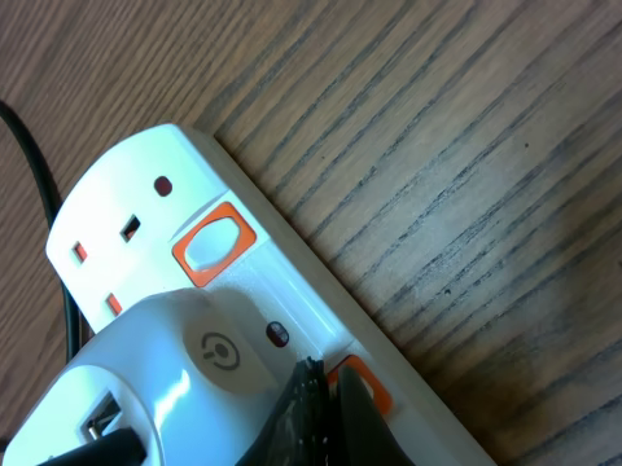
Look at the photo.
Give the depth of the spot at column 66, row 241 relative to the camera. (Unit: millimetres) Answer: The spot at column 66, row 241 sits about 139 mm away.
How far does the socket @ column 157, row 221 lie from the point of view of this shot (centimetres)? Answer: 12.4 cm from the camera.
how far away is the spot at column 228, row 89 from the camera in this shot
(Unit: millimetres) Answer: 140 mm.
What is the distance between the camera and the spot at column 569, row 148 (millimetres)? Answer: Approximately 96 mm.
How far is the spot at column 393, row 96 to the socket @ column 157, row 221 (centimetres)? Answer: About 7.6 cm, straight-line.
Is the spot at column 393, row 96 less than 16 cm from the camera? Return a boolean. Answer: true
